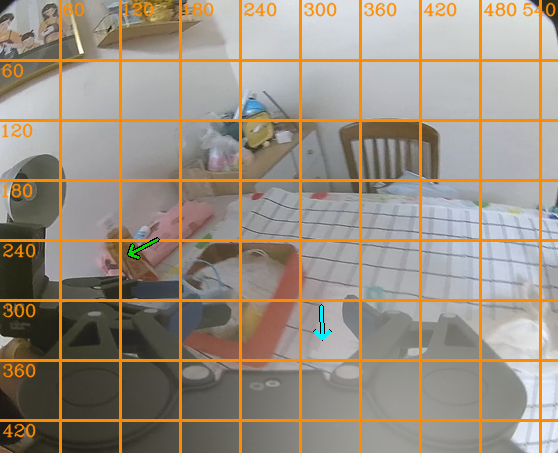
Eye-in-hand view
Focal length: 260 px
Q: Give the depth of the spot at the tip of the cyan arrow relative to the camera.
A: 29.9 cm
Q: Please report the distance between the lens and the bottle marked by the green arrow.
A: 48.6 cm
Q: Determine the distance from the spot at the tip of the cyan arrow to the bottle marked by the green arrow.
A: 41.8 cm
